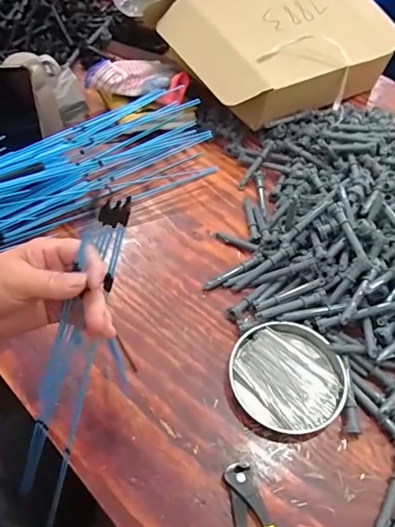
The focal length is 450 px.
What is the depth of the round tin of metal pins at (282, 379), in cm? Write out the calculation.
Edges: (228, 378), (349, 378)
Actual size ≈ 14.5 cm
Size in the image = 349 − 228 = 121 px
Distance from the camera = focal length × actual size ÷ size in the image = 450 × 14.5 ÷ 121 = 53.9 cm
